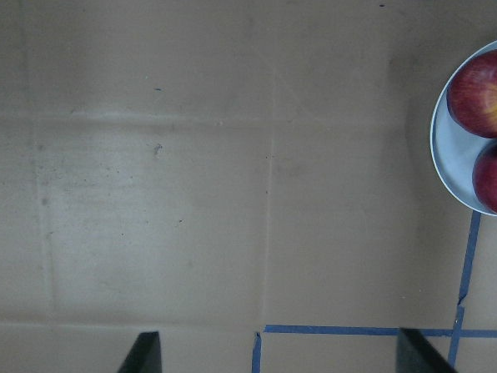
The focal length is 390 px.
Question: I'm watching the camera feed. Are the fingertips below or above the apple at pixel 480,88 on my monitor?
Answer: below

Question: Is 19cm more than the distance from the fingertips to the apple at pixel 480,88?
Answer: no

